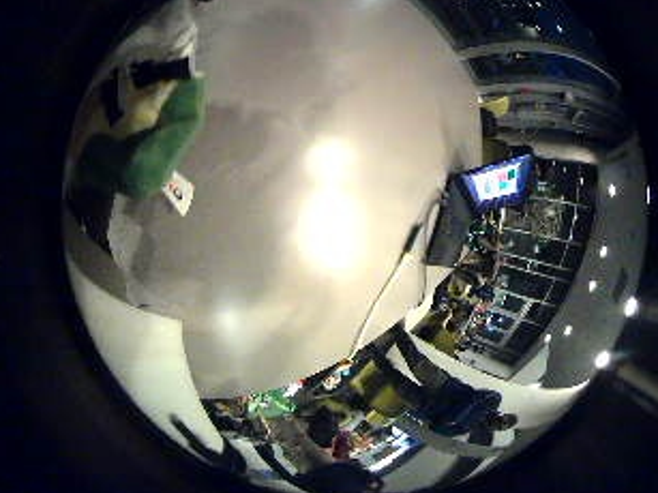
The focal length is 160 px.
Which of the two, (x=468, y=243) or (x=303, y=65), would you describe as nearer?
(x=303, y=65)

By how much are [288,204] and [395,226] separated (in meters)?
0.193

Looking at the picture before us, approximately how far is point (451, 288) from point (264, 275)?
3.407 m

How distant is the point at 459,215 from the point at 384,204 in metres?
0.379

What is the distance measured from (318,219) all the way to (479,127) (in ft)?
3.180

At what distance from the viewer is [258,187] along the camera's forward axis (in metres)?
0.145

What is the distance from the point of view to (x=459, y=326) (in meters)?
2.776

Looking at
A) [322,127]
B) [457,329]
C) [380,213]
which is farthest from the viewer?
[457,329]

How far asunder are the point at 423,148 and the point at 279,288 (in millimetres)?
352

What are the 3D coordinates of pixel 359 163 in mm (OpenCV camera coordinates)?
(38, -108, 191)

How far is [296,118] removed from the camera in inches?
5.27

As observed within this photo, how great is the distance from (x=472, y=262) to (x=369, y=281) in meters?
1.432

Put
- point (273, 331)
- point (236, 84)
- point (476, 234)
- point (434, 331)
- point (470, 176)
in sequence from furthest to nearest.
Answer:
point (434, 331)
point (476, 234)
point (470, 176)
point (273, 331)
point (236, 84)

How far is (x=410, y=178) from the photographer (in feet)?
0.832

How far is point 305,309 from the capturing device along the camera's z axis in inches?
8.99

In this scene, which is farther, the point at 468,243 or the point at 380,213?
the point at 468,243

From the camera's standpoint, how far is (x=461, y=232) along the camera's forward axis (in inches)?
18.72

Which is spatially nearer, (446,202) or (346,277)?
(346,277)

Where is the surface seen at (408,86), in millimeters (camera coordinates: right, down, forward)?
(140, -289, 176)

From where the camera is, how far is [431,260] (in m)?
0.376

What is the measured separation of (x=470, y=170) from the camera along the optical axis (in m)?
0.277

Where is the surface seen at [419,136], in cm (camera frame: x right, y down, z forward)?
(17.3, -20.9, 23.1)

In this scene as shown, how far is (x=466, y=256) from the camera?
1137 millimetres
